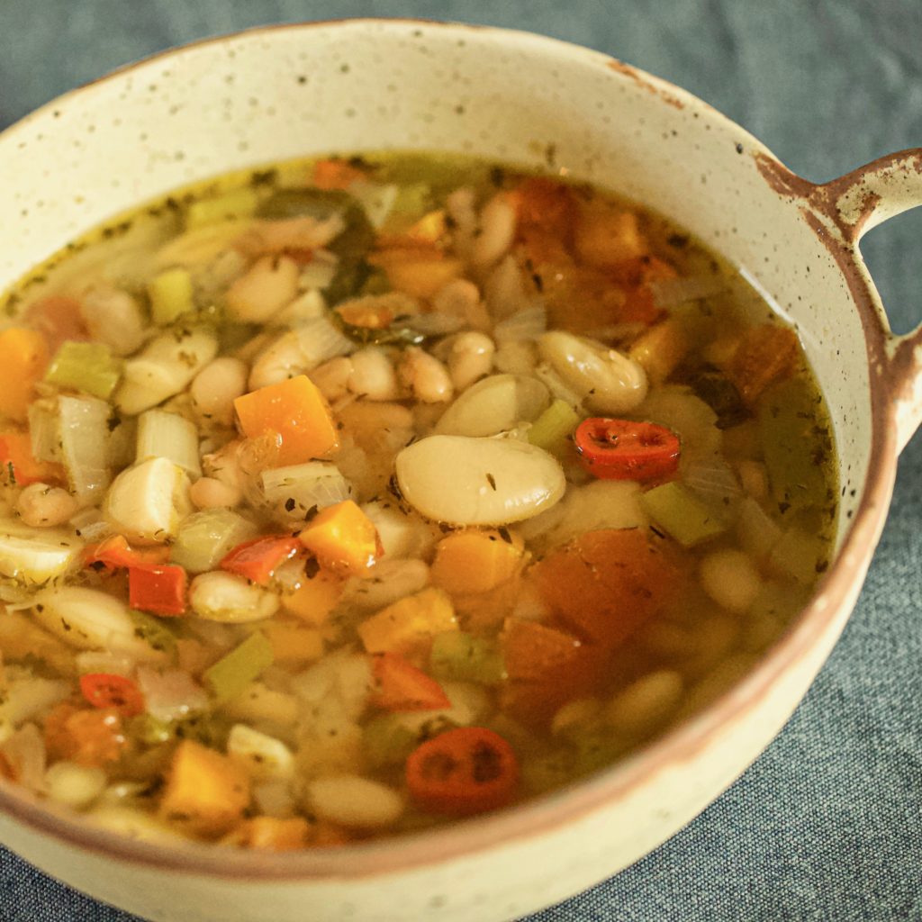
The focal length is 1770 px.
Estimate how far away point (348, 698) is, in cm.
25.4
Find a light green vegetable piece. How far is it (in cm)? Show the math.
Pixel: (682, 513)
Edge pixels: (644, 493), (719, 534)
Apparent span = √((719 − 644)² + (534 − 493)²) = 85 px
Actual span ≈ 1.3 cm
Depth = focal length × actual span ÷ apparent span = 1770 × 1.3 ÷ 85 = 27.1 cm
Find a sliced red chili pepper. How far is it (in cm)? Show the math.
Pixel: (463, 772)
Edge pixels: (407, 779), (519, 765)
Apparent span = √((519 − 407)² + (779 − 765)²) = 113 px
Actual span ≈ 1.6 cm
Depth = focal length × actual span ÷ apparent span = 1770 × 1.6 ÷ 113 = 25.1 cm
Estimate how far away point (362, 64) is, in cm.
31.6
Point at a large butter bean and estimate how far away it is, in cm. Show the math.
Pixel: (478, 479)
Edge pixels: (397, 474), (565, 485)
Apparent span = √((565 − 397)² + (485 − 474)²) = 168 px
Actual span ≈ 2.5 cm
Depth = focal length × actual span ÷ apparent span = 1770 × 2.5 ÷ 168 = 26.3 cm
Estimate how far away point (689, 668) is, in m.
0.254
